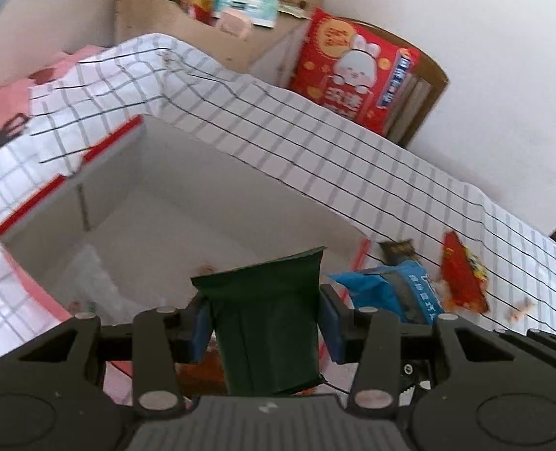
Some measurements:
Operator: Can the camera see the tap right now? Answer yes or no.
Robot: No
